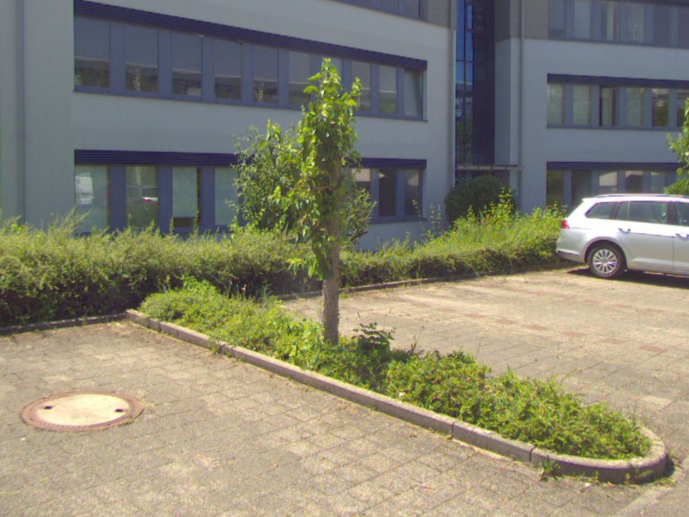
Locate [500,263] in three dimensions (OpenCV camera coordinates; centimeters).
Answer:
(279, 7, 1257)

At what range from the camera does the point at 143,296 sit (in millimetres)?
7370

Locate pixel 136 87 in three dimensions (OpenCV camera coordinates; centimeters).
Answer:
(-497, -390, 1554)

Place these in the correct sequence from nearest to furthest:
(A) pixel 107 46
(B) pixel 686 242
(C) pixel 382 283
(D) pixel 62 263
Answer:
1. (D) pixel 62 263
2. (C) pixel 382 283
3. (B) pixel 686 242
4. (A) pixel 107 46

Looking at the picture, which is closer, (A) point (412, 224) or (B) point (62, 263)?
(B) point (62, 263)

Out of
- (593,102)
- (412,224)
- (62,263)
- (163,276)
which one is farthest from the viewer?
(593,102)

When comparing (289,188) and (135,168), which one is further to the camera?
(135,168)

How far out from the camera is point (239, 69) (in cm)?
1746

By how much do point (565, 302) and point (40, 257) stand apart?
658 cm

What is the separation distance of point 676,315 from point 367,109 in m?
15.7

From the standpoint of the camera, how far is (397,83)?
2190 centimetres

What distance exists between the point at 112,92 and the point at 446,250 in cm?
852

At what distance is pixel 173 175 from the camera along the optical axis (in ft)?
53.6

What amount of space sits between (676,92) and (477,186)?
39.4ft

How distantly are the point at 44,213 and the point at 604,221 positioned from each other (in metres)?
11.2

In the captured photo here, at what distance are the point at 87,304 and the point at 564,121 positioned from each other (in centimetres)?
2279

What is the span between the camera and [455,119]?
2354 centimetres

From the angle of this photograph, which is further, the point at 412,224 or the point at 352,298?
the point at 412,224

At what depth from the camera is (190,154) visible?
16401 millimetres

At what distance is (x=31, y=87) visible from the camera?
44.5 feet

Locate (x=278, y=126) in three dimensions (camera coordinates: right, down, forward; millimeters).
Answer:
(-505, -973, 5083)

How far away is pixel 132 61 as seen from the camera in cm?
1539

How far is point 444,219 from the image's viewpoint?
2372 cm
